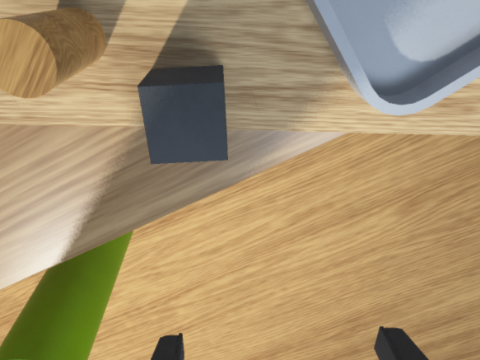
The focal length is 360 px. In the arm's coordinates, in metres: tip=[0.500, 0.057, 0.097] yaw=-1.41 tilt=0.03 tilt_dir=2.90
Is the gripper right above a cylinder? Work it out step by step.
Cylinder: pixel (39, 49)
Spot straight below the gripper: (250, 158)
Offset right in the picture ~ -0.096 m
Offset up in the picture ~ 0.087 m
Picture right, in the arm's axes = (cos(yaw), sin(yaw)) = (cos(-1.41), sin(-1.41)) = (0.160, -0.987)
Picture up, in the arm's axes = (-sin(yaw), cos(yaw)) = (0.987, 0.160)
Move = offset right * picture right + offset up * picture up = -0.096 * (0.160, -0.987) + 0.087 * (0.987, 0.160) = (0.071, 0.109) m
Target = tip + move = (0.500, 0.057) + (0.071, 0.109) = (0.571, 0.166) m
Length of the move = sqrt(0.071**2 + 0.109**2) = 0.130 m
Lined up (within 0.02 m)? 0.130 >= 0.02, so no
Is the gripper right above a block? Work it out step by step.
Block: pixel (184, 114)
Spot straight below the gripper: (250, 158)
Offset right in the picture ~ -0.041 m
Offset up in the picture ~ 0.048 m
Picture right, in the arm's axes = (cos(yaw), sin(yaw)) = (cos(-1.41), sin(-1.41)) = (0.160, -0.987)
Picture up, in the arm's axes = (-sin(yaw), cos(yaw)) = (0.987, 0.160)
Move = offset right * picture right + offset up * picture up = -0.041 * (0.160, -0.987) + 0.048 * (0.987, 0.160) = (0.041, 0.048) m
Target = tip + move = (0.500, 0.057) + (0.041, 0.048) = (0.541, 0.105) m
Length of the move = sqrt(0.041**2 + 0.048**2) = 0.063 m
Lined up (within 0.02 m)? 0.063 >= 0.02, so no
